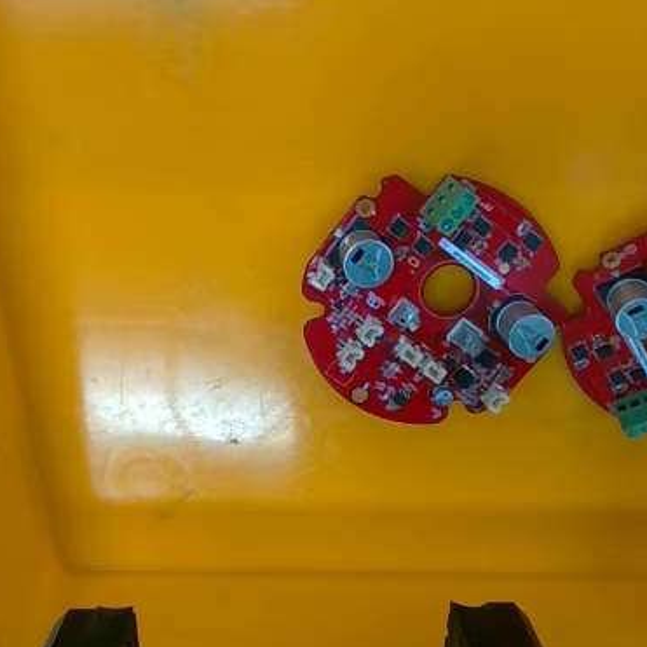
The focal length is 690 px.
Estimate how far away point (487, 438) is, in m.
0.280
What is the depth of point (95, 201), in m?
0.240
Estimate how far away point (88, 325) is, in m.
0.263
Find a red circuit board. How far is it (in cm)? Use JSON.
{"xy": [497, 234], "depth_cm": 23.2}
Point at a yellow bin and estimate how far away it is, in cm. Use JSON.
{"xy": [126, 98], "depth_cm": 22.3}
